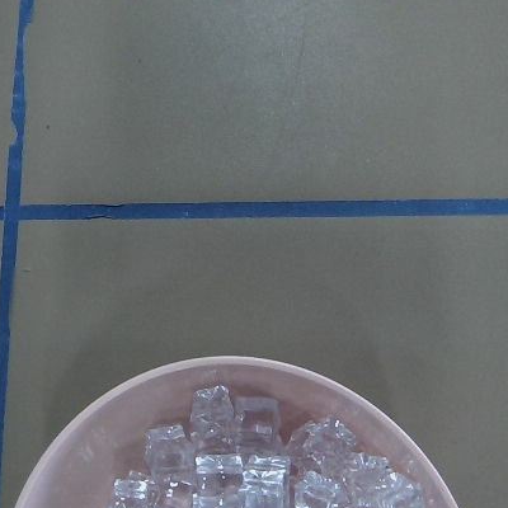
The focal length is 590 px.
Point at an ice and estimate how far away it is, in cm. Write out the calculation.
Location: (220, 471)
Edge pixels: (196, 474), (241, 474)
Apparent size = 241 - 196 = 45 px
True size ≈ 2.4 cm
Depth = focal length × true size / apparent size = 590 × 2.4 / 45 = 31.5 cm
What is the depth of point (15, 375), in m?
0.367
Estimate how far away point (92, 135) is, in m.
0.387
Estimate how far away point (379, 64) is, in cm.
37.6
